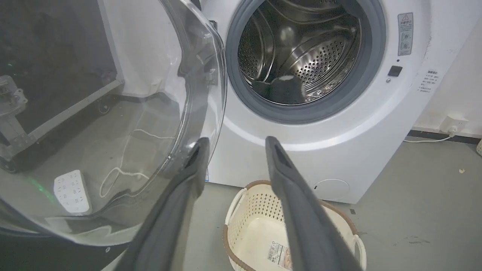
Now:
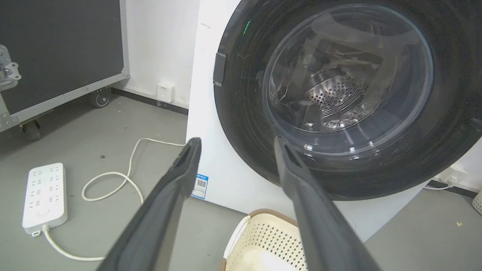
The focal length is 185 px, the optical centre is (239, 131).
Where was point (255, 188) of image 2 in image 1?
[251, 164]
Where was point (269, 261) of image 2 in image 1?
[272, 225]
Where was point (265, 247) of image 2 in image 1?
[267, 214]
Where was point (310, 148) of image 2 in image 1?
[291, 119]
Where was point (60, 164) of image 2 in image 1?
[77, 170]
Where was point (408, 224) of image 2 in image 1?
[407, 178]
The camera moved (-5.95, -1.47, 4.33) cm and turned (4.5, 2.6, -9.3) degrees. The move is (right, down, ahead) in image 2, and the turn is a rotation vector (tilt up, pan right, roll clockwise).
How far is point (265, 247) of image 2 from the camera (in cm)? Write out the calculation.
Same point in image 1: (267, 214)
Lens distortion: small
Without the rotation = (267, 214) rotated by (-4.5, -2.6, 9.3) degrees = (244, 235)
Disparity in x = 244 - 265 = -21 px
Pixels from centre = 244 - 239 = 5 px
Depth = (focal length × move right - pixels from centre × move ahead) / disparity = (185 × (-5.95) - 5 × 4.33) / (-21) = (-1100.75 - 21.65) / (-21) = -1122.4 / (-21) = 53.4 cm
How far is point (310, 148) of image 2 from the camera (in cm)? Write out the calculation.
Same point in image 1: (291, 119)
Lens distortion: small
Without the rotation = (291, 119) rotated by (-4.5, -2.6, 9.3) degrees = (282, 141)
Disparity in x = 282 - 310 = -28 px
Pixels from centre = 282 - 239 = 43 px
Depth = (focal length × move right - pixels from centre × move ahead) / disparity = (185 × (-5.95) - 43 × 4.33) / (-28) = (-1100.75 - 186.19) / (-28) = -1286.94 / (-28) = 46.0 cm
